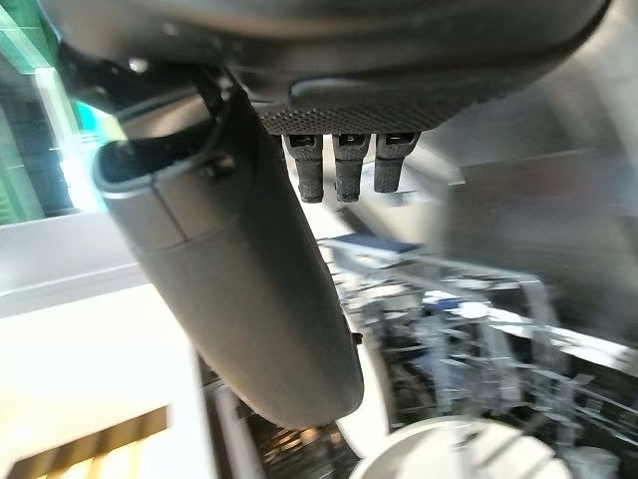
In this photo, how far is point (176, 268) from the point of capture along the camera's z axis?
64mm

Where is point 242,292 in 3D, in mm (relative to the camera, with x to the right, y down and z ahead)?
(-16, 9, 65)

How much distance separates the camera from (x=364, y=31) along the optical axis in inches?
1.75

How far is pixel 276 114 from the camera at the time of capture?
0.070 m

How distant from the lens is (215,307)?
6.8 cm

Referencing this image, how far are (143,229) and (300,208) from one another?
1.35 inches

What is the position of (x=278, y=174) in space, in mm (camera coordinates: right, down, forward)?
(-8, -17, 66)

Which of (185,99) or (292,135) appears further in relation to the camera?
(292,135)

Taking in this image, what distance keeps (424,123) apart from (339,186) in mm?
90

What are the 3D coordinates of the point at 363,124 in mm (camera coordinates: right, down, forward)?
(12, -32, 76)

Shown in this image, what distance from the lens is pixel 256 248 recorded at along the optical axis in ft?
0.202

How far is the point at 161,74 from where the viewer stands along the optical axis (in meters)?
0.049

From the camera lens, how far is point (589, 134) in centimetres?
21.7

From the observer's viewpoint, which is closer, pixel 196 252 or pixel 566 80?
pixel 196 252

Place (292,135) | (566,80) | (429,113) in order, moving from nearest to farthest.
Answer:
(429,113) < (292,135) < (566,80)

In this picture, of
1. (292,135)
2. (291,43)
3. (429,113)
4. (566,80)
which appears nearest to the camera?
(291,43)

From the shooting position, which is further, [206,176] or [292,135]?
[292,135]

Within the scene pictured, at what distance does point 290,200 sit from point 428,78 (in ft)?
0.118

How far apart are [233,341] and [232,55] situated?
6.1 cm

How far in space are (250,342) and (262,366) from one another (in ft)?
0.035

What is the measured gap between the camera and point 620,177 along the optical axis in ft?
0.714

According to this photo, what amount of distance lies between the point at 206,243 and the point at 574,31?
7.5 cm

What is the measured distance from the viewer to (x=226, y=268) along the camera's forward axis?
0.202ft
